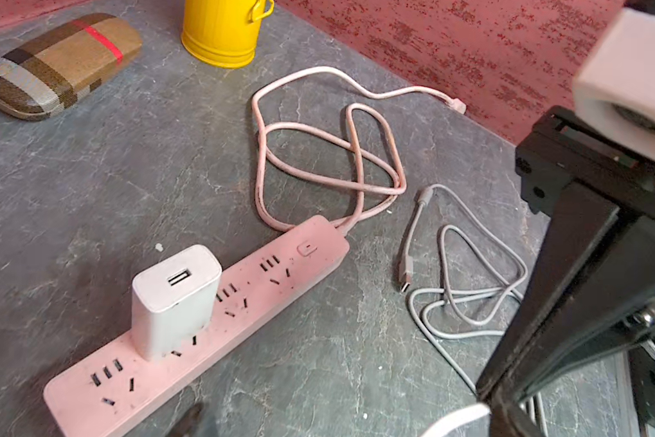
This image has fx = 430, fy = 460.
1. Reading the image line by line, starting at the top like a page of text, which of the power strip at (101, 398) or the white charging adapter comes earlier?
The white charging adapter
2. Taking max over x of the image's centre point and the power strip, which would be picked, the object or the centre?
The centre
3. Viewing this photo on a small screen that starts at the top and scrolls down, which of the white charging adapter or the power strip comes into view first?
The white charging adapter
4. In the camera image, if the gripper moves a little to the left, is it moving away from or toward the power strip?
Toward
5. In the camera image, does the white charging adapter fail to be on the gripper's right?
Yes
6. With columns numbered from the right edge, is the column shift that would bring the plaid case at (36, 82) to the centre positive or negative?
Negative
